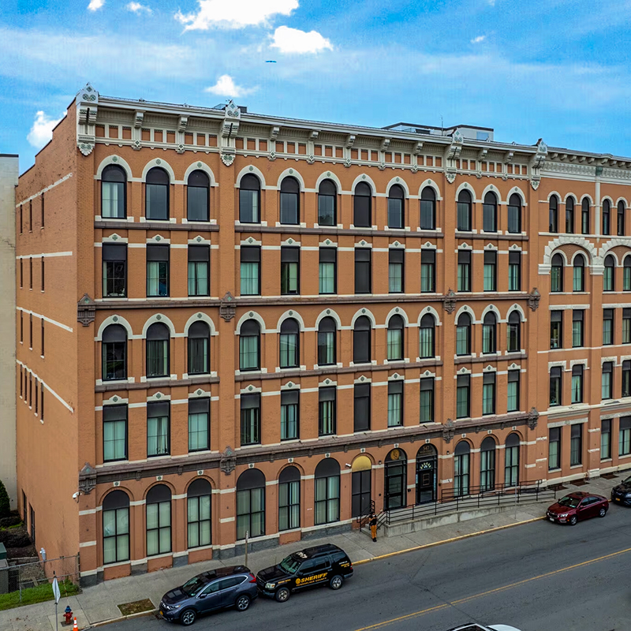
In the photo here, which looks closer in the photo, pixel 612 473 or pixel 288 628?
pixel 288 628

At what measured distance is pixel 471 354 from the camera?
39156 mm

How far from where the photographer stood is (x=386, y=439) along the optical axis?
3641 centimetres

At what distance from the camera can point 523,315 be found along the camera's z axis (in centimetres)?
4075

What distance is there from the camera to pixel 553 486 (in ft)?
139

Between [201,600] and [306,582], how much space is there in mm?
4356

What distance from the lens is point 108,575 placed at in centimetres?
2978

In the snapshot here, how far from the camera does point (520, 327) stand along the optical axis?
40.9m

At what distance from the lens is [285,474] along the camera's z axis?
33906 millimetres

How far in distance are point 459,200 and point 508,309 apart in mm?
6867

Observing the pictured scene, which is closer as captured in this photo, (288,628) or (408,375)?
(288,628)

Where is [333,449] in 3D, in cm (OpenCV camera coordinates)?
(87, 655, 3497)

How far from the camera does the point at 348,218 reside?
34875 mm

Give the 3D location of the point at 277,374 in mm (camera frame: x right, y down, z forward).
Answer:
(-1789, 2748, 33375)

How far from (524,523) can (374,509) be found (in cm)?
795

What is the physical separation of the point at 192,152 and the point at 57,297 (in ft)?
30.8

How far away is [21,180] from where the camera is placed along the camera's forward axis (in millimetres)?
42750

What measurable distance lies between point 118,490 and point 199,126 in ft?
52.4

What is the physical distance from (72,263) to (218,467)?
1089 cm

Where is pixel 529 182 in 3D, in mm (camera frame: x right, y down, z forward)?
(12169, -7553, 40562)

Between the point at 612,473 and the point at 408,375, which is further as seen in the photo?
the point at 612,473

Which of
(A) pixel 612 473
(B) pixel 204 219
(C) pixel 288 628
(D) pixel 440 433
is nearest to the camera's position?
(C) pixel 288 628

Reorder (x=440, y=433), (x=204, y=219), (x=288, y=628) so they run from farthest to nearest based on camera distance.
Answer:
(x=440, y=433)
(x=204, y=219)
(x=288, y=628)
